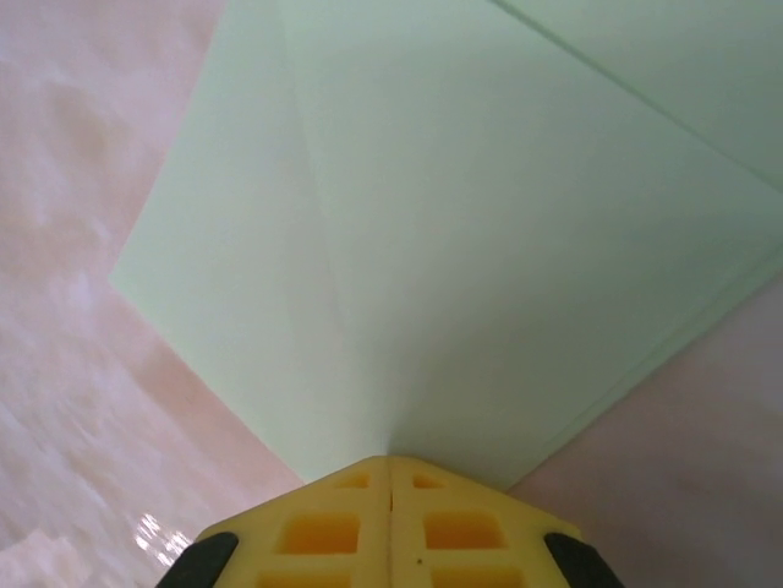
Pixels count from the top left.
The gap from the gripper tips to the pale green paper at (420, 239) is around 48 millimetres.
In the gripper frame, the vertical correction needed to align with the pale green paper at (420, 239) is 47 millimetres up.
